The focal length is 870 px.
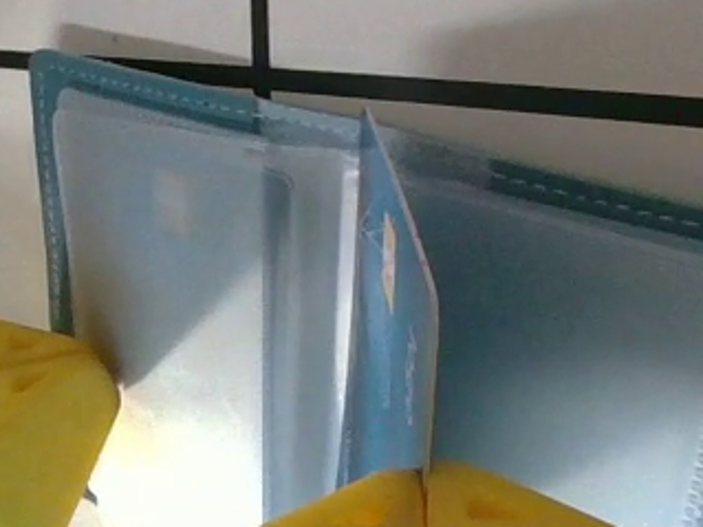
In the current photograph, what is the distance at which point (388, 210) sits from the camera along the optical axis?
118mm

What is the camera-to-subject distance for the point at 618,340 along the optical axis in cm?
11.8

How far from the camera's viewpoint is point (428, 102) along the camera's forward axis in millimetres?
133

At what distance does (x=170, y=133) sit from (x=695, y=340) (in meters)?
0.094

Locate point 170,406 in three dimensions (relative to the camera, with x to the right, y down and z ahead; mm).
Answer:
(-35, 28, 175)

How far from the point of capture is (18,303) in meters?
0.210

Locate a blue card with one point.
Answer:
[395,320]

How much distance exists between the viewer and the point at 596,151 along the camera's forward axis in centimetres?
12.0

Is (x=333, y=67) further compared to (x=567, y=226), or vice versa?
(x=333, y=67)

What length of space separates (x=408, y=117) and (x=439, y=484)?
67mm

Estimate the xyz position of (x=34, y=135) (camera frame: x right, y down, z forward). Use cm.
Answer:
(-6.8, -2.8, 19.0)

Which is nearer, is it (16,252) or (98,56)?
(98,56)

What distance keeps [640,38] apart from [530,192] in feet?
0.087

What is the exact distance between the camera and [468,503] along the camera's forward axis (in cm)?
8.2

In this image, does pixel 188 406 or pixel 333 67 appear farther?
pixel 188 406

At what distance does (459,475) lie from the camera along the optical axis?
0.088m

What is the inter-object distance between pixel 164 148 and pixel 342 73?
0.037 meters

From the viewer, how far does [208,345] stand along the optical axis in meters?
0.163
